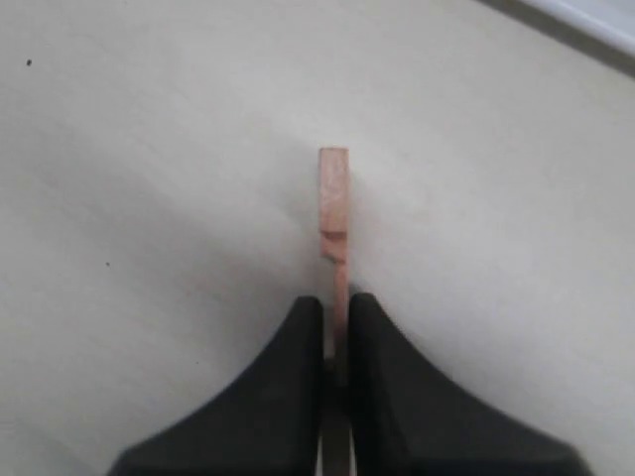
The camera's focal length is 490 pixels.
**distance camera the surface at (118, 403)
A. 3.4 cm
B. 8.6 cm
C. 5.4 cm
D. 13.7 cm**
D.

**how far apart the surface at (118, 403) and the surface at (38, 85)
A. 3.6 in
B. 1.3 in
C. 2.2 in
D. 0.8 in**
A.

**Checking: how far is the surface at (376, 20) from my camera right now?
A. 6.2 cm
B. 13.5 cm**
B.

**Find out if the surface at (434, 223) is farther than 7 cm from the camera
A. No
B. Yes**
B.

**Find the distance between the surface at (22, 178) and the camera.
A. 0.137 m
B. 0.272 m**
A.

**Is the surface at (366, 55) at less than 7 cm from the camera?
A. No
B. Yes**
A.

